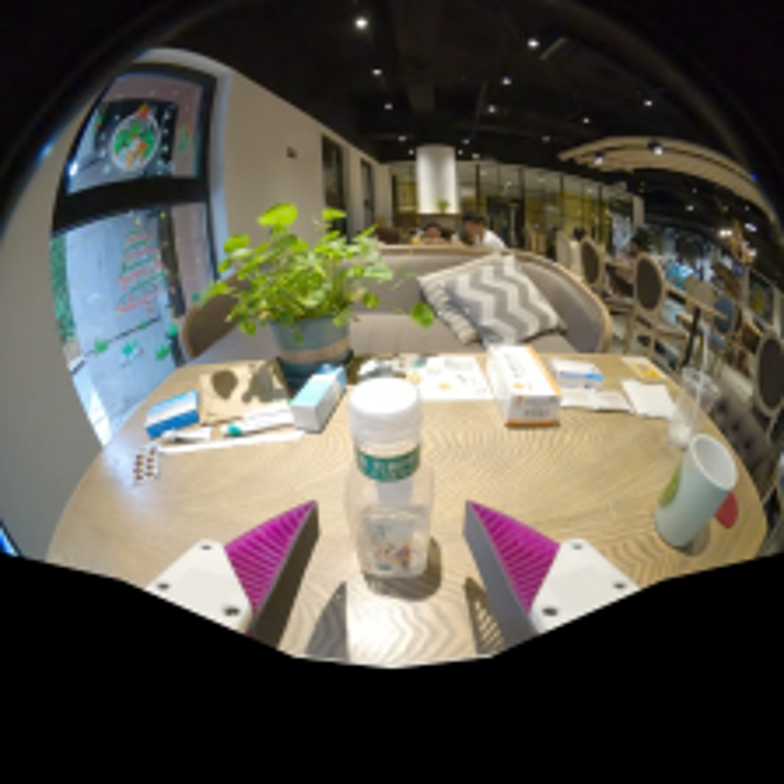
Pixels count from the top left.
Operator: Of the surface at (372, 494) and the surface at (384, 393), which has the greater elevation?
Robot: the surface at (384, 393)
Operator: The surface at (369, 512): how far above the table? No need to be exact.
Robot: 91 mm
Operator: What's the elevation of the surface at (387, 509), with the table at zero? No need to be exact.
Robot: 95 mm
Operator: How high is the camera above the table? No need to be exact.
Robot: 249 mm
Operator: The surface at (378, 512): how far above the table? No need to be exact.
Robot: 92 mm
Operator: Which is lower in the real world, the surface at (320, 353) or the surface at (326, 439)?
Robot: the surface at (326, 439)
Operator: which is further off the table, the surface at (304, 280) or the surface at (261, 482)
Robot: the surface at (304, 280)
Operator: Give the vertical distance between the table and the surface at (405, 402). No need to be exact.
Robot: 160 mm
